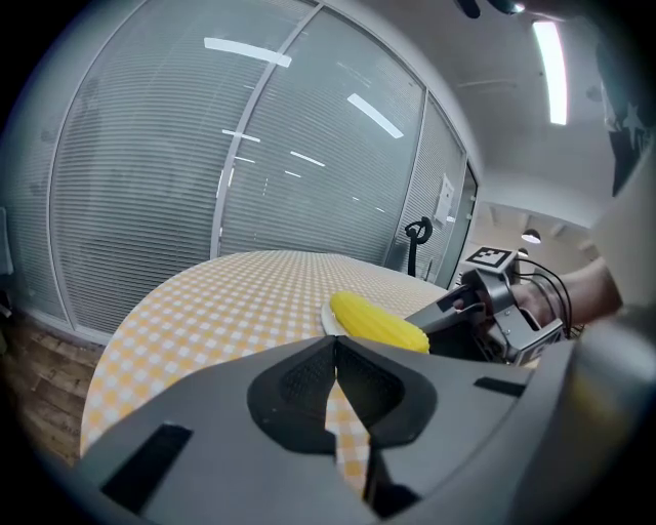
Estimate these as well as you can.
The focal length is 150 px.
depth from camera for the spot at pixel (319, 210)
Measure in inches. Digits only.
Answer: 29.9
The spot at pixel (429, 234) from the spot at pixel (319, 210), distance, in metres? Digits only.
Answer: 0.682
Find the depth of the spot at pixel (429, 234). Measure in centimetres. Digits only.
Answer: 84.9
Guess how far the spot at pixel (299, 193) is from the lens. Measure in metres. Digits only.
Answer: 0.684
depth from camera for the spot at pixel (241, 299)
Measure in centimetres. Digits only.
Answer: 20.9
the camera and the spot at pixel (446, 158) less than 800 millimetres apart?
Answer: No
